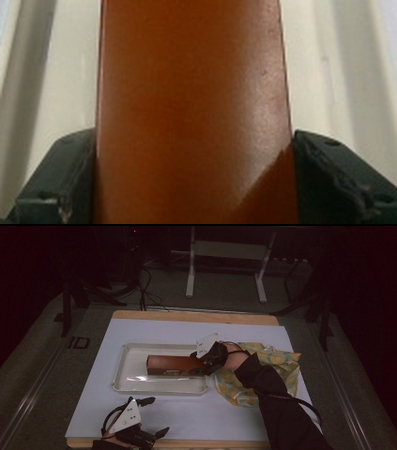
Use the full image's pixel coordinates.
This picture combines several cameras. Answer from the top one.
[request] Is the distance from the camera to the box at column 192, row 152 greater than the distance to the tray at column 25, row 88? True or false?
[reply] False.
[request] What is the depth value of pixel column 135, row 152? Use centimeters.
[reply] It's roughly 9 centimeters from the lens.
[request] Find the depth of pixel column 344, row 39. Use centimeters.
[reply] 28 centimeters or so.
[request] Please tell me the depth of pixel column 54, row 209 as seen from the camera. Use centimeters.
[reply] The camera is 6 centimeters from pixel column 54, row 209.
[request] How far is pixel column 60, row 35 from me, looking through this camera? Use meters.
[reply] Roughly 0.23 meters.
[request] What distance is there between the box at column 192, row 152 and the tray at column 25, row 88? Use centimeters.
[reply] I'd say 15 centimeters.
